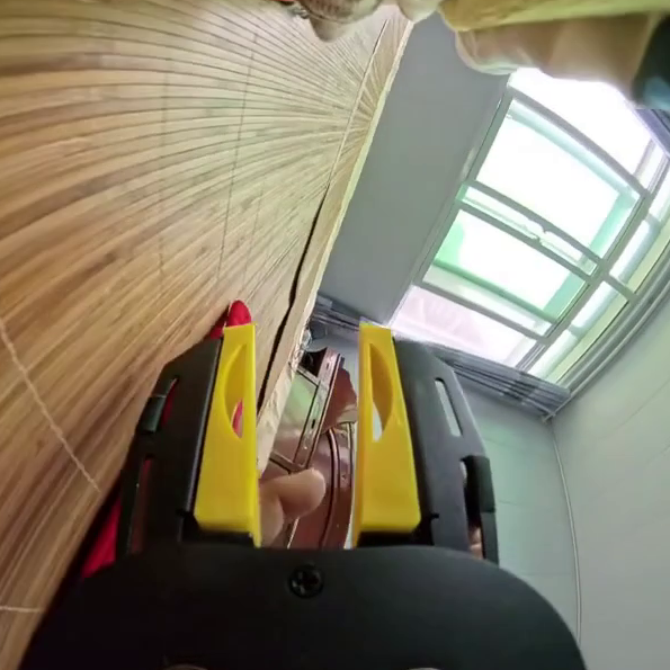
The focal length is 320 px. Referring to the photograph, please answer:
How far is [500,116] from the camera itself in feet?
5.930

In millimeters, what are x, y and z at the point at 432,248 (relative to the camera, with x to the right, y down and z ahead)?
(857, -745, 2637)

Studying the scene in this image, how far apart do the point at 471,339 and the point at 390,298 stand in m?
1.082

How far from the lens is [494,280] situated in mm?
2914

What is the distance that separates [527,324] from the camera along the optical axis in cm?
311.6

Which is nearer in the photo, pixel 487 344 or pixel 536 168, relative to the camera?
pixel 536 168

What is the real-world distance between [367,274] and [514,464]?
2.477m

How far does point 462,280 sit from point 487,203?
0.798m

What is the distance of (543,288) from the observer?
286.8 centimetres

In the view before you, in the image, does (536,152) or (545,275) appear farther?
(545,275)

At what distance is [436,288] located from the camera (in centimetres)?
297.8

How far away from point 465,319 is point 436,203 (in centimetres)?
132.4

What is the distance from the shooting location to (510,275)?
2.841 metres

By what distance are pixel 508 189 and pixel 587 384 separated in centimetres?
239.5

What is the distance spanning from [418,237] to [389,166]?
650 mm

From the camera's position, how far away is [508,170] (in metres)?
2.154

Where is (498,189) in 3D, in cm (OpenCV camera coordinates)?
(136.8, -118.2, 229.3)

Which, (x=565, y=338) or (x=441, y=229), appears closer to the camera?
(x=441, y=229)

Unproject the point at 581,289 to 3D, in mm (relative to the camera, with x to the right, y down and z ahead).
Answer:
(2541, -451, 2706)

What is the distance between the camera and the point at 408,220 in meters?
2.491

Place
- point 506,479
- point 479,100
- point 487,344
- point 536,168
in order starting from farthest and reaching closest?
point 487,344
point 506,479
point 536,168
point 479,100

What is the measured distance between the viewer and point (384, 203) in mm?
2420

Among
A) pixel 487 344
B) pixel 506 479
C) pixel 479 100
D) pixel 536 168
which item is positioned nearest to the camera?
pixel 479 100
